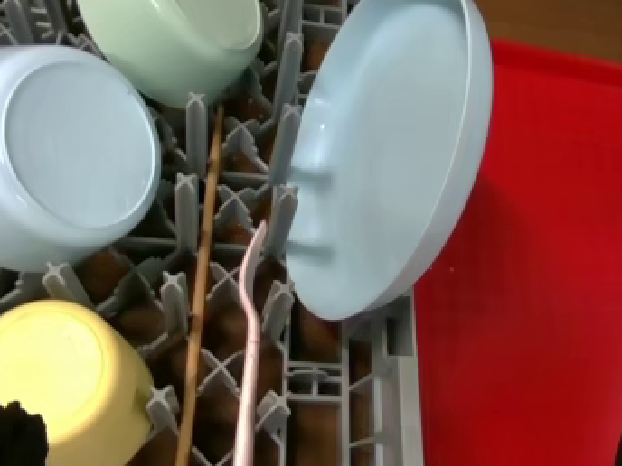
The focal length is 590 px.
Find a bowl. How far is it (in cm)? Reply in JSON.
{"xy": [35, 159], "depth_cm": 25.9}
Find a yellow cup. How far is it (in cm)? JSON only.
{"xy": [51, 360], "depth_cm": 22.2}
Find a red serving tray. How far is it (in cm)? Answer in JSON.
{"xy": [603, 302], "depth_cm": 41.6}
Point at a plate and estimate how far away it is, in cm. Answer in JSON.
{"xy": [396, 112], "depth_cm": 32.1}
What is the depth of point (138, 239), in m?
0.351
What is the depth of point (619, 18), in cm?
55.5
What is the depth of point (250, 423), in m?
0.301
